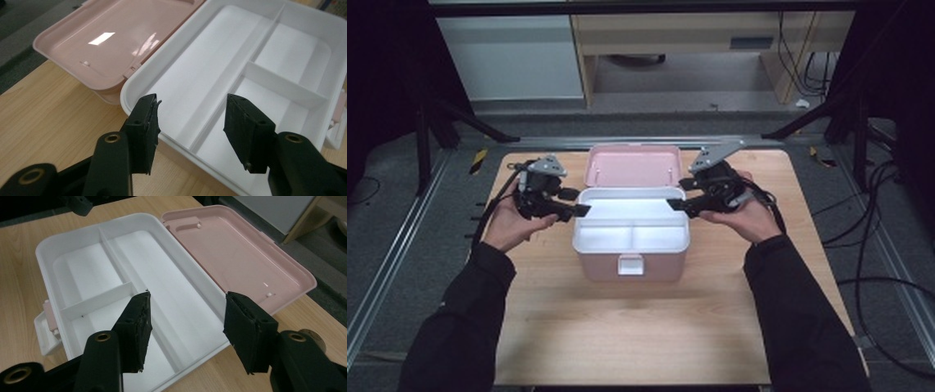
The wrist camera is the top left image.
**Between point (108,22) and the white tray located at (197,77), how far is it?
A. 166 millimetres B. 1443 millimetres C. 341 millimetres D. 702 millimetres**
A.

**Camera distance of the white tray located at (197,77)?
A. 421 millimetres B. 872 millimetres C. 203 millimetres**
C.

**Work out how far point (97,11) is from the camera's viewpoint.
A. 528 millimetres B. 266 millimetres**
B.

